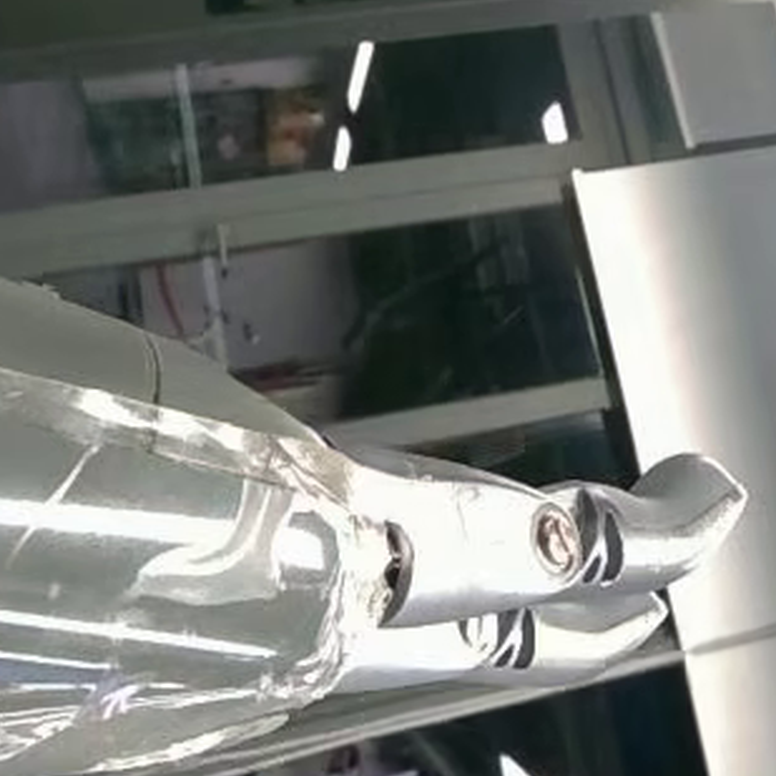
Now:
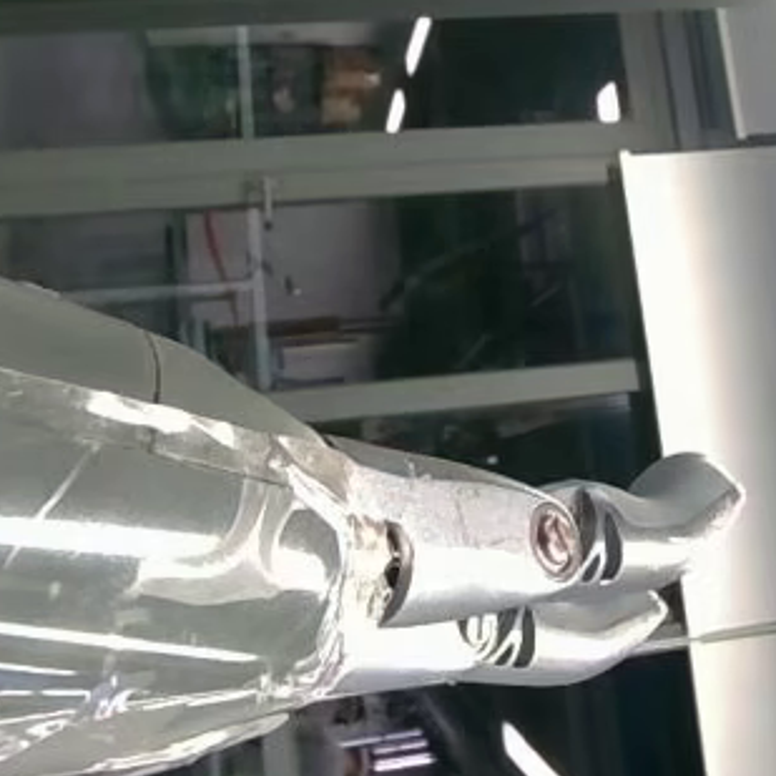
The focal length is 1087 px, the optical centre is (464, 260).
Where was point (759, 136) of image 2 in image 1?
[708, 145]
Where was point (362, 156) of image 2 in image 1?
[313, 196]
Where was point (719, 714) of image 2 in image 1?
[719, 725]
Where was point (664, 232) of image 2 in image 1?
[622, 246]
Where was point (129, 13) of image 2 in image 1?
[82, 56]
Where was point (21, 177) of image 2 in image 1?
out of view
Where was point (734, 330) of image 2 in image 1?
[700, 339]
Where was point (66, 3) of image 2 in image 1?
[16, 50]
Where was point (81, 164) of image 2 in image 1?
[30, 225]
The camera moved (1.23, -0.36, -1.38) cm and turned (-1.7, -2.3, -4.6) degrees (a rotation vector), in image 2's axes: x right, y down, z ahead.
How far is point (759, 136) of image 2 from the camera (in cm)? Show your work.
In image 1: (708, 145)
Lens distortion: small
With the camera's turn undone = (708, 145) rotated by (1.7, 2.3, 4.6) degrees = (765, 133)
Parallax in x = 765 - 759 = 6 px, too small to triangulate
Depth by eye ≈ 317.8 cm
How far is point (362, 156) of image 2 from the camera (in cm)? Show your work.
In image 1: (313, 196)
Lens distortion: small
With the camera's turn undone = (313, 196) rotated by (1.7, 2.3, 4.6) degrees = (364, 154)
Parallax in x = 364 - 362 = 2 px, too small to triangulate
Depth by eye ≈ 302.0 cm
